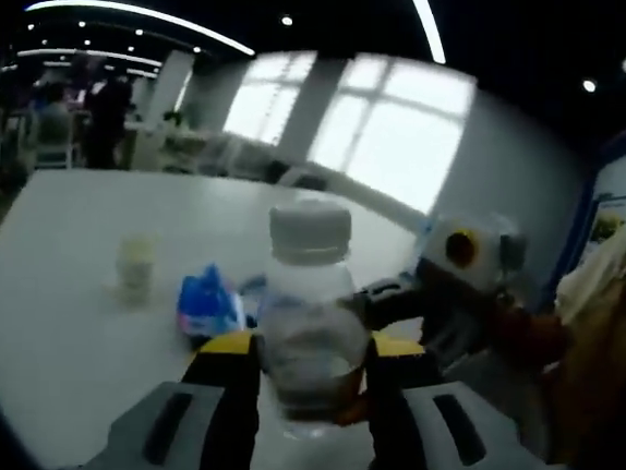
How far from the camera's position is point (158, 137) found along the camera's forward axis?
2.26 m

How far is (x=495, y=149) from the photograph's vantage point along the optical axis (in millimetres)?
1683

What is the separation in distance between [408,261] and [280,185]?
0.96 m

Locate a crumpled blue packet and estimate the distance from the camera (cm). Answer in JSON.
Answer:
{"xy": [205, 304], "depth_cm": 29.3}

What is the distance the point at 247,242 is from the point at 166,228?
22.6 cm

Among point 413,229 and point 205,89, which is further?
point 205,89

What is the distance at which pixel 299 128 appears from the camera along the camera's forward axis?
10.001ft

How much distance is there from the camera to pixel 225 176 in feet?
7.99

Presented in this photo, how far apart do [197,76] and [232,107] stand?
2.34 m

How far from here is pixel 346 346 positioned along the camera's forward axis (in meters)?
0.08

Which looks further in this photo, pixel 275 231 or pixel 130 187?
pixel 130 187

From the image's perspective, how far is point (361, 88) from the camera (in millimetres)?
2479

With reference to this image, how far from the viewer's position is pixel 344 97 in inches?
103.35

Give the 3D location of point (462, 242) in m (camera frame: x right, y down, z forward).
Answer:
(0.110, 0.006, 0.144)

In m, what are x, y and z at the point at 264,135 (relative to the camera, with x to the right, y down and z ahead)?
(-0.775, -1.591, 3.423)

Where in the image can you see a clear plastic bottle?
(309, 328)

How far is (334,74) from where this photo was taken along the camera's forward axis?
2659mm

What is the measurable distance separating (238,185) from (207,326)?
999mm

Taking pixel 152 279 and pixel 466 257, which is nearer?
pixel 466 257

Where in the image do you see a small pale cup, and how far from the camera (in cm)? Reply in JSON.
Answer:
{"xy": [135, 265], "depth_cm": 25.4}

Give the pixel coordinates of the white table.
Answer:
(61, 306)
